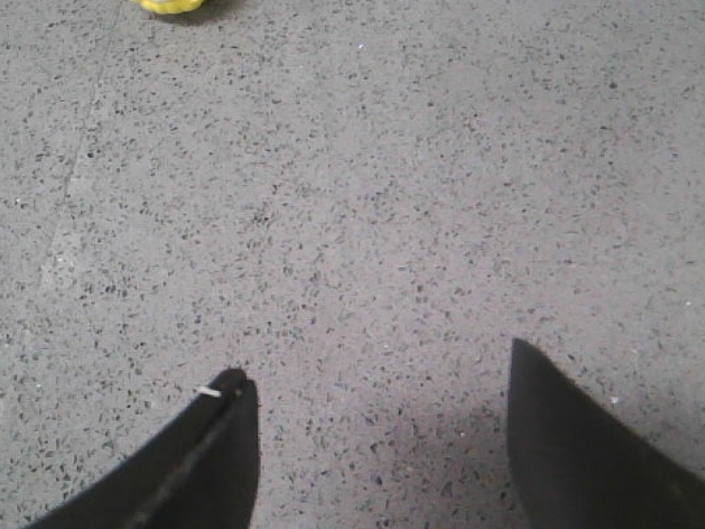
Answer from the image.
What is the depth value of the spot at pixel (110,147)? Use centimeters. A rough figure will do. about 29 centimeters
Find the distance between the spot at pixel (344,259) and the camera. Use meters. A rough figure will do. about 0.26 meters
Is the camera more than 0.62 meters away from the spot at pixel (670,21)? no
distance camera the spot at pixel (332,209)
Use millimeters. about 268 millimeters
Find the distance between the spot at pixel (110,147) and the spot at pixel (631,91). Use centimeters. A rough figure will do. about 23 centimeters
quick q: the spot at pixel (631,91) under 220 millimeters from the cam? no
